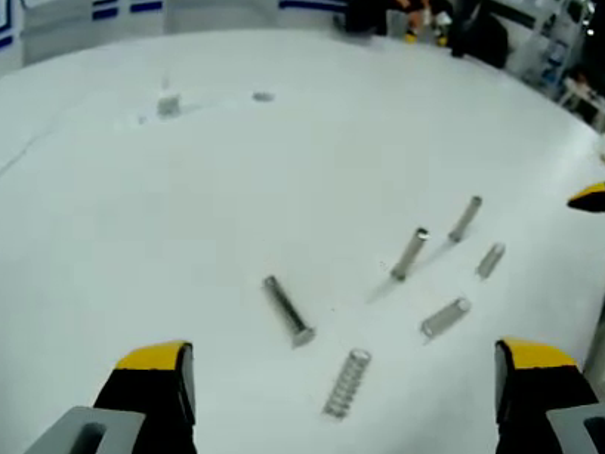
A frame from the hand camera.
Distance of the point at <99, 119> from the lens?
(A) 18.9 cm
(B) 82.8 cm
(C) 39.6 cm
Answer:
(C)
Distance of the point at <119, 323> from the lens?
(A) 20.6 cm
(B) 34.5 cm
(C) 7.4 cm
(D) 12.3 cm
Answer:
(A)
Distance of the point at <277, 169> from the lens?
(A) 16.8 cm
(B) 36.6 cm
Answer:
(B)
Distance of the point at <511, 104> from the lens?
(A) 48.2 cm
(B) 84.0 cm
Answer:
(B)
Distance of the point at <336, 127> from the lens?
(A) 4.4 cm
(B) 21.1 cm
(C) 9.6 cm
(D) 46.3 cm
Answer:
(D)
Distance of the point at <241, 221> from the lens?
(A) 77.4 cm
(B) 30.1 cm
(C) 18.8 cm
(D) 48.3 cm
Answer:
(B)
